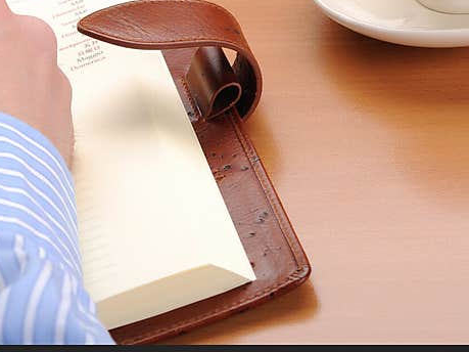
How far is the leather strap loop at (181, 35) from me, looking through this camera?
64.4 cm
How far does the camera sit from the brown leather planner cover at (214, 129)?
65.6 cm
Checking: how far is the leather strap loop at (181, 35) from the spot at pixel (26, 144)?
8.8 cm
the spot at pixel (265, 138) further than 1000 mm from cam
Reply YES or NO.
NO
